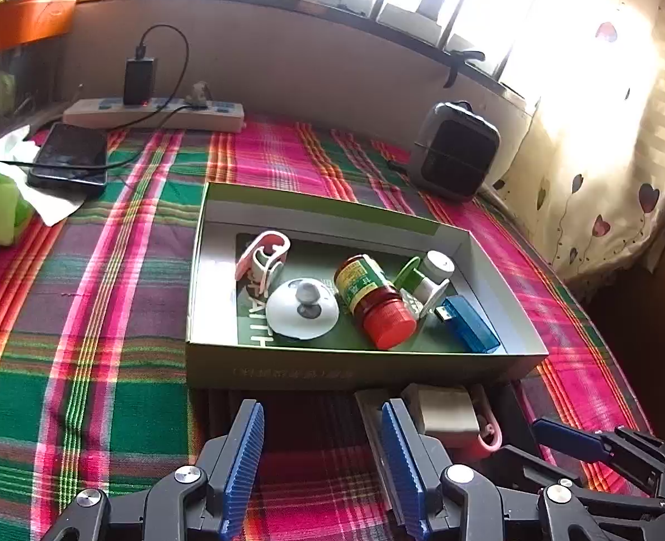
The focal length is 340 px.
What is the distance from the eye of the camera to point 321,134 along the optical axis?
0.535 meters

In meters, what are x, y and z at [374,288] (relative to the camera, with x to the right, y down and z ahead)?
(0.025, 0.011, 0.204)

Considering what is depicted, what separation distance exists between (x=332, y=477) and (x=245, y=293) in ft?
0.394

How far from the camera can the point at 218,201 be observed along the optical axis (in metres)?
0.243

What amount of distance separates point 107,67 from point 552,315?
768 millimetres

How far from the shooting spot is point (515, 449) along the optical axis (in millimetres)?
146

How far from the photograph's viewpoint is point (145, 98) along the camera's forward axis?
1.235 feet

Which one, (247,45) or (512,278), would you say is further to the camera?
(247,45)

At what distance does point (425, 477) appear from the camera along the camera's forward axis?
0.071m

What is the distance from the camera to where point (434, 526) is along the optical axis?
0.189 feet

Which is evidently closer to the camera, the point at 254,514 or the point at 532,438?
the point at 254,514

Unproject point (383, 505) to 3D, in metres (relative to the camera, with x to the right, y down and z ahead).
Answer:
(0.026, 0.110, 0.134)

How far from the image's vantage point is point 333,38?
49.4cm

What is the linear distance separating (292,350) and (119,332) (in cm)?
9.9

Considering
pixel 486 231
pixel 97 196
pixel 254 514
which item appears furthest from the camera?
pixel 486 231

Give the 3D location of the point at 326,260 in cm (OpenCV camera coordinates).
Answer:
(-0.5, -0.7, 26.1)

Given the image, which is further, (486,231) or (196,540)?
(486,231)

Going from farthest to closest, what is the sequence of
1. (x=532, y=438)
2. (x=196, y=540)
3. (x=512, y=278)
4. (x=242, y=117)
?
(x=242, y=117)
(x=512, y=278)
(x=532, y=438)
(x=196, y=540)

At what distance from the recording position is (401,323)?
0.631 ft

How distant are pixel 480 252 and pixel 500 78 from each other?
53.1 cm

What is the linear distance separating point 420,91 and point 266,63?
0.929 feet

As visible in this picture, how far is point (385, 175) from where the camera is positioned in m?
0.473

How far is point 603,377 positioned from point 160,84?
2.512 feet
